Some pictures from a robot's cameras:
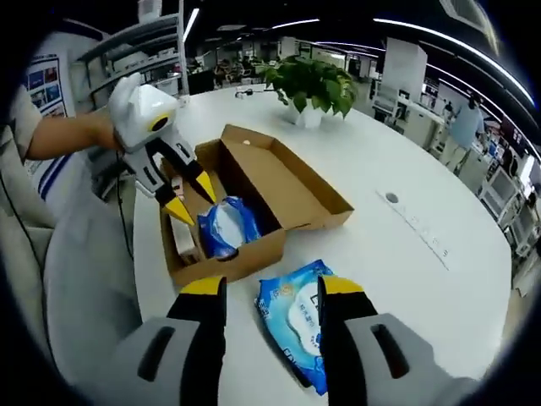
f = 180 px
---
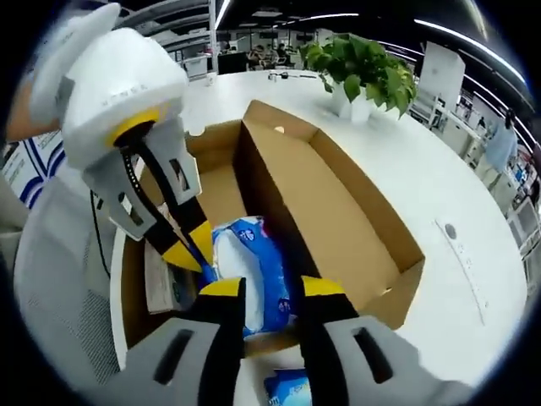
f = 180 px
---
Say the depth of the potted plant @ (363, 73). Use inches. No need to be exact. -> 13 inches
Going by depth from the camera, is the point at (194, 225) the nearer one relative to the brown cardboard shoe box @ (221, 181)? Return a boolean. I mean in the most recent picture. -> true
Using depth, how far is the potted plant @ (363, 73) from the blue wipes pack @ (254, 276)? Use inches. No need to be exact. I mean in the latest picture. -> 20 inches
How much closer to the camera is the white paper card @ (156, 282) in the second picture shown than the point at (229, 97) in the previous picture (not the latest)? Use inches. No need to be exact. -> 38 inches
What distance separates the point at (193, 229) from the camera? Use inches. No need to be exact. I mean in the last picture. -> 5 inches
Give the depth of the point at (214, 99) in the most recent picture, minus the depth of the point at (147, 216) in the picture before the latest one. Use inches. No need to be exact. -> 12 inches
